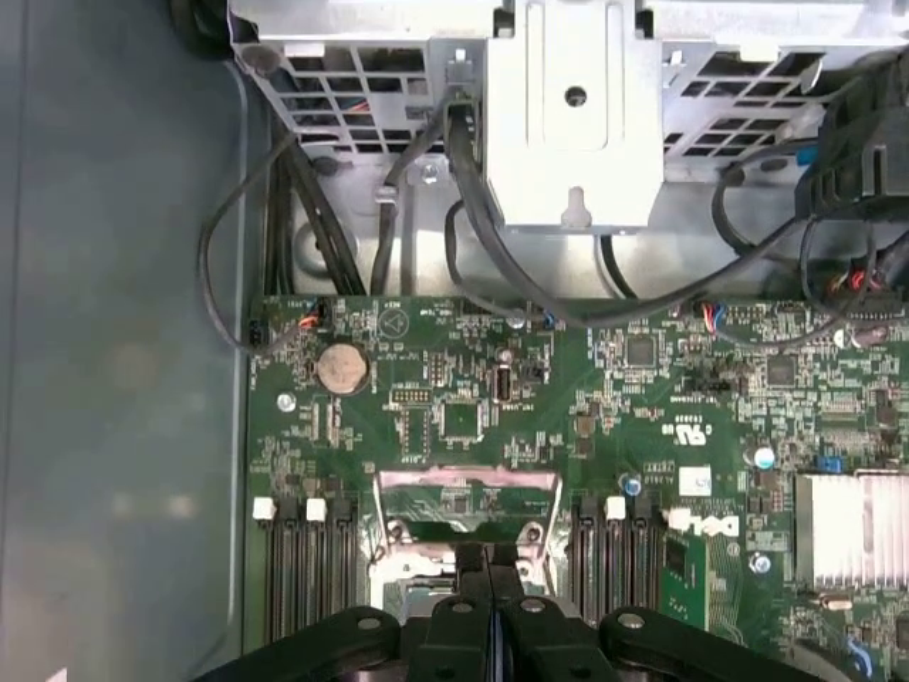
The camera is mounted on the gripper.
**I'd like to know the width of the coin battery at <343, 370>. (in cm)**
2.0 centimetres.

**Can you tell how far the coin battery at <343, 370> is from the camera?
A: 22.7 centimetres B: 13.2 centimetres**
A

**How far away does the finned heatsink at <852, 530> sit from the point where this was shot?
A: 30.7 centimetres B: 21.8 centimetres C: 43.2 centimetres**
B

